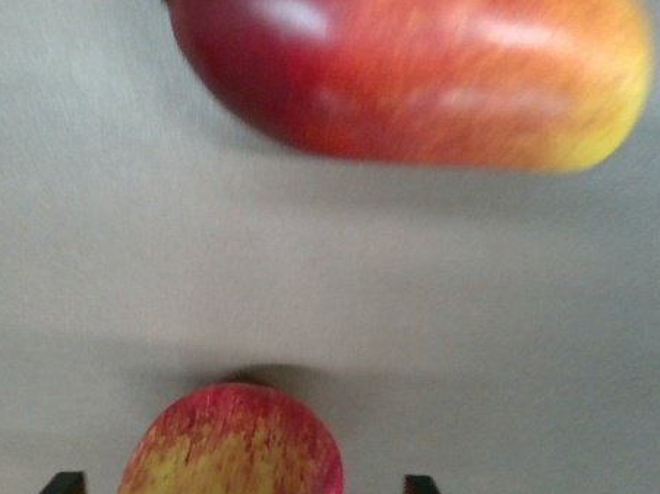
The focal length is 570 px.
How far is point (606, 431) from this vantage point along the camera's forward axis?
208 mm

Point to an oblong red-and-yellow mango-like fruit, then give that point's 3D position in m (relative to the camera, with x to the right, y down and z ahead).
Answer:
[407,47], at (0.016, -0.043, 0.128)

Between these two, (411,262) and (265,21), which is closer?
(265,21)

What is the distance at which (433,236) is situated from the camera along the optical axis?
19.2 cm

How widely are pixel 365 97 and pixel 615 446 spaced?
6.41 inches

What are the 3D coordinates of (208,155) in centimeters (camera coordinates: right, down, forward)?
(-4.0, -3.0, 18.5)

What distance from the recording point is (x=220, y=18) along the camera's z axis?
132 mm

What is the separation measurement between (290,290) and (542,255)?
0.084 meters

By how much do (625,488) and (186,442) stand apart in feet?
0.547

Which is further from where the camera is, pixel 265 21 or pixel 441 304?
pixel 441 304

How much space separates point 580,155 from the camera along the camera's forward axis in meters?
0.152

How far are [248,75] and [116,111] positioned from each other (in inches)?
2.64

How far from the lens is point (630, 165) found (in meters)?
0.188

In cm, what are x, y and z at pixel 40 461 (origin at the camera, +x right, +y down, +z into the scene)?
(-11.5, 8.5, 20.8)

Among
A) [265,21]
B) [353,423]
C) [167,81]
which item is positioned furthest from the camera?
[353,423]

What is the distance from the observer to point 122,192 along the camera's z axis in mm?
187

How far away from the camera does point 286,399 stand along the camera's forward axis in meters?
0.166

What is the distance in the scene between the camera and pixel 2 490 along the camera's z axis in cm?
21.1
